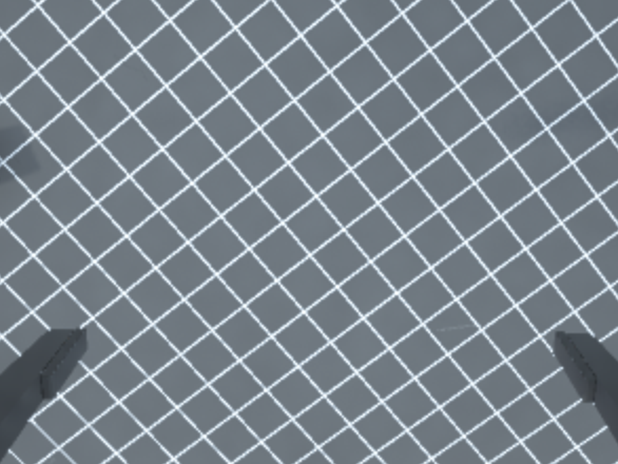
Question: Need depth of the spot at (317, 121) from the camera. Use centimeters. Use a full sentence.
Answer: In camera coordinates, the spot at (317, 121) has a depth of 26.0 cm.

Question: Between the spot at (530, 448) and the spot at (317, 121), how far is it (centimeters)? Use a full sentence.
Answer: The actual distance between the spot at (317, 121) and the spot at (530, 448) is close to 15.6 cm.

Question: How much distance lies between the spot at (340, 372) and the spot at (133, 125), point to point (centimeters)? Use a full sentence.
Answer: The straight-line distance between the spot at (340, 372) and the spot at (133, 125) is 12.2 cm.

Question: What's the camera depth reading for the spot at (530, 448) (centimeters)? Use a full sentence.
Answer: In camera coordinates, the spot at (530, 448) has a depth of 29.4 cm.

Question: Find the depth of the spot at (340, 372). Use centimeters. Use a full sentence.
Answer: The spot at (340, 372) sits 28.8 cm from the camera.

